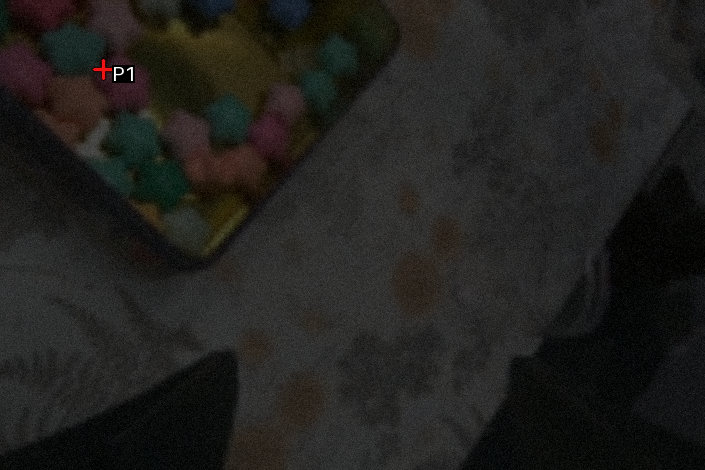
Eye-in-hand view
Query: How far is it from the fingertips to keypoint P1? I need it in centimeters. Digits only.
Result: 18.7
